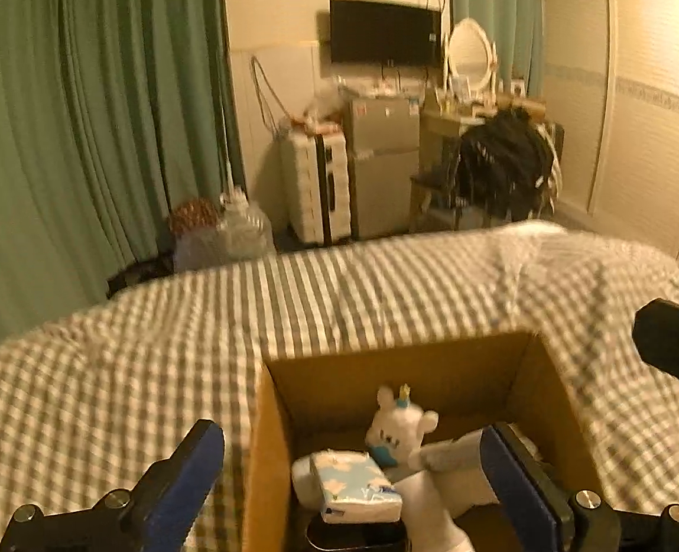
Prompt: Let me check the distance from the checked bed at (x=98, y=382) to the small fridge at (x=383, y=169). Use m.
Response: Roughly 1.832 m

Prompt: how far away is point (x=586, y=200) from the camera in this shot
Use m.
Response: Roughly 2.243 m

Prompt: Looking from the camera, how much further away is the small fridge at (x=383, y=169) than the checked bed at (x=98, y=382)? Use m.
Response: Roughly 1.633 m

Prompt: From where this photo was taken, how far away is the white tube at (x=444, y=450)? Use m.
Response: Roughly 0.224 m

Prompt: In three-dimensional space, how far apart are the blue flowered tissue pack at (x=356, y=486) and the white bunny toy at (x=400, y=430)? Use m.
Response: Roughly 0.065 m

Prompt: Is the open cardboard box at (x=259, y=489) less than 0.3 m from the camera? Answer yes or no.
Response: Yes

